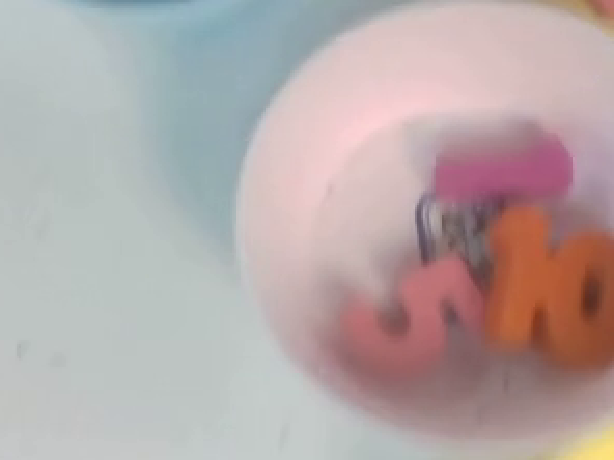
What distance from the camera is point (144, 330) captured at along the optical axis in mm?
366

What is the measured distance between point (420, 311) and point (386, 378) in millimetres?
21

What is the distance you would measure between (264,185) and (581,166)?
0.302ft

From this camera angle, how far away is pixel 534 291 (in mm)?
340

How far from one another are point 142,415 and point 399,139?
0.11 m

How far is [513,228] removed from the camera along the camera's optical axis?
34.5 centimetres

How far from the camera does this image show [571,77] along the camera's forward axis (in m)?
0.34

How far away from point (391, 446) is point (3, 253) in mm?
129

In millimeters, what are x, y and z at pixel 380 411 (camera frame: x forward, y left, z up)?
(317, -19, -46)

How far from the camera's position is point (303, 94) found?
1.109ft

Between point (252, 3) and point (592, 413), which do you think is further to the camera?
point (252, 3)

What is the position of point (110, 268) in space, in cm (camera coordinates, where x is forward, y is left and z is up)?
(37.1, 5.8, -1.1)

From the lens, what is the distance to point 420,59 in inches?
13.77

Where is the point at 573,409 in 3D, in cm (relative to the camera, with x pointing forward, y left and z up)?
(31.6, -6.7, -4.5)

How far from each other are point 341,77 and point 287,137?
0.02 metres

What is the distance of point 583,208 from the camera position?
35.7 centimetres

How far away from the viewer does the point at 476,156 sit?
36.6 centimetres

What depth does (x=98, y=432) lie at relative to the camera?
36.0 centimetres

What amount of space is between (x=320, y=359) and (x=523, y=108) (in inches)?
3.77
